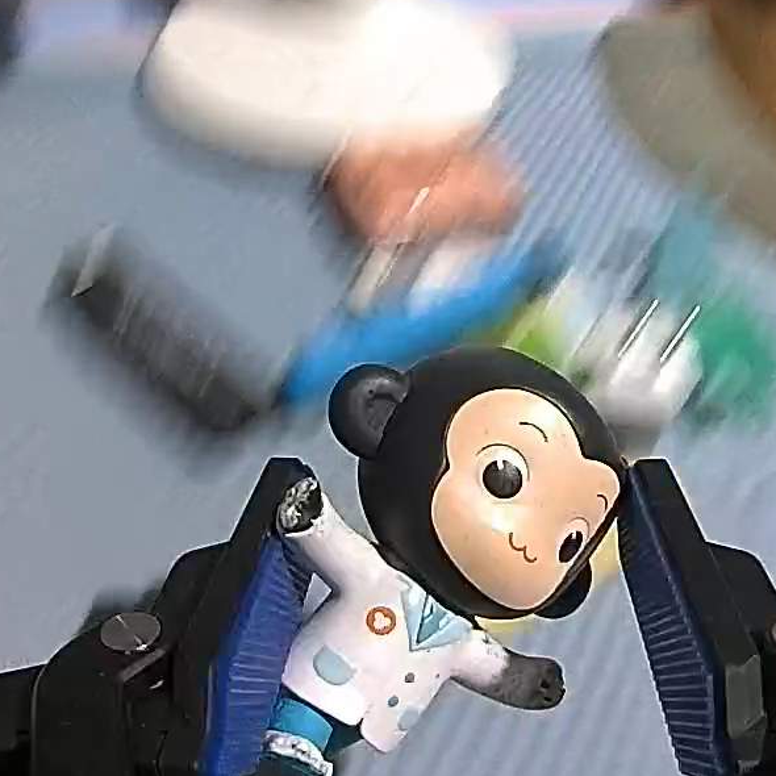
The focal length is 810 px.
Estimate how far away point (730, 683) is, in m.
0.071
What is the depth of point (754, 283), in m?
0.310
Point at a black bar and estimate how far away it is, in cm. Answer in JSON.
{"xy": [157, 334], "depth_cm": 22.9}
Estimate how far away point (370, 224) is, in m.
0.264
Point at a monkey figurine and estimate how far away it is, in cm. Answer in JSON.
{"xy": [459, 551], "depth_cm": 9.9}
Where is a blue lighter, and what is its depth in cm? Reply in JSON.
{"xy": [420, 321], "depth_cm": 21.8}
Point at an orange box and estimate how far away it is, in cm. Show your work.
Position in the image: (433, 190)
Opposite edges: (324, 197), (521, 182)
Size in pixels = √((521 - 324)² + (197 - 182)²) = 198 px
Physical size ≈ 7.3 cm
Distance from the camera = focal length · physical size / size in pixels = 810 · 7.3 / 198 = 29.9 cm
